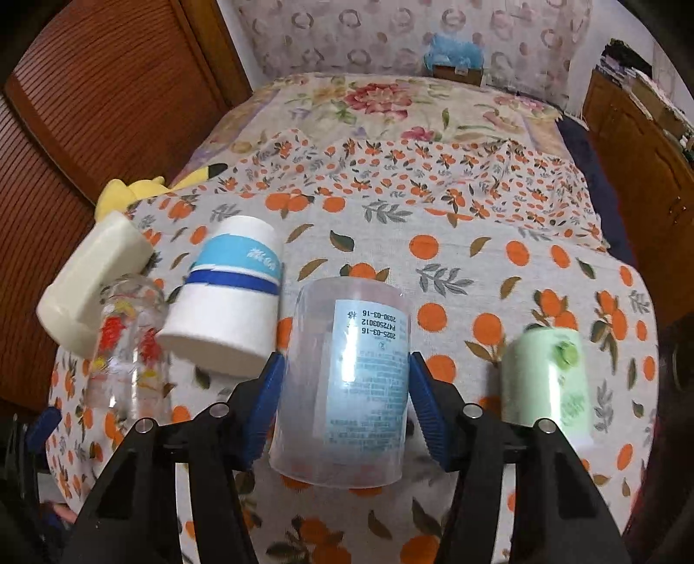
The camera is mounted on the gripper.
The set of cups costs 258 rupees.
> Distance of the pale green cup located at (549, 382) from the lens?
8.8 centimeters
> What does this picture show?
It shows a gripper around a translucent cup, with other cups nearby on a patterned cloth.
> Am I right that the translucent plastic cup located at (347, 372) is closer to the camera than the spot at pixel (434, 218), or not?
Yes
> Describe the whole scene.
Several cups and a clear glass-like container sit on a cloth printed with orange fruit and leaves. Two black gripper fingers with blue pads are on either side of a translucent cup with a printed label. Behind them are floral fabrics, a patterned curtain and wooden furniture.
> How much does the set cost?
The set costs 258 rupees.
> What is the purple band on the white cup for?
The band on the white cup is blue, not purple, and the photo doesn't show what it is for.
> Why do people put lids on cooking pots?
A lid traps heat and steam, so food cooks faster.
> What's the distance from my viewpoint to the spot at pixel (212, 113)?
85.8 centimeters
